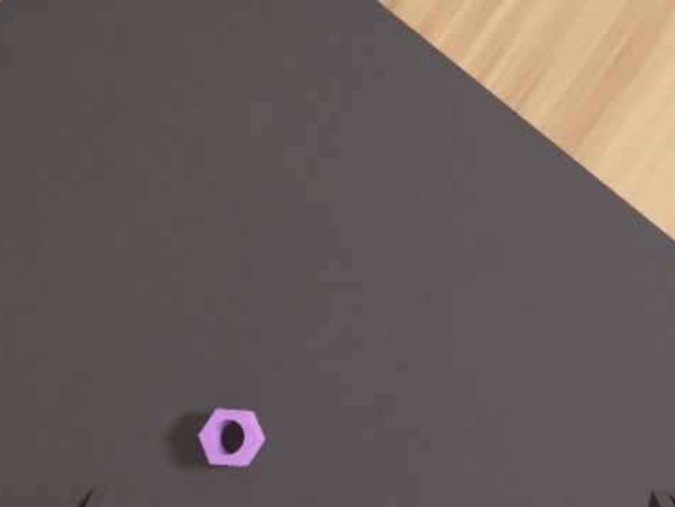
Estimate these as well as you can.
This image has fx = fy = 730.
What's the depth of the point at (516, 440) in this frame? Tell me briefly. It's about 17.1 cm away.
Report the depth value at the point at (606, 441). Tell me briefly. Roughly 16.7 cm from the viewpoint.
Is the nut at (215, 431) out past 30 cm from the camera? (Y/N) N.
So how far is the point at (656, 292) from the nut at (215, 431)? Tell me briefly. Looks like 11.2 cm.
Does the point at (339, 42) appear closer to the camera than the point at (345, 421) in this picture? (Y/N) N.
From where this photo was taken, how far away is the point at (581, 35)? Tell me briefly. Close to 19.4 cm.
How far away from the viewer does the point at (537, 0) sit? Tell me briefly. 19.9 cm, roughly.
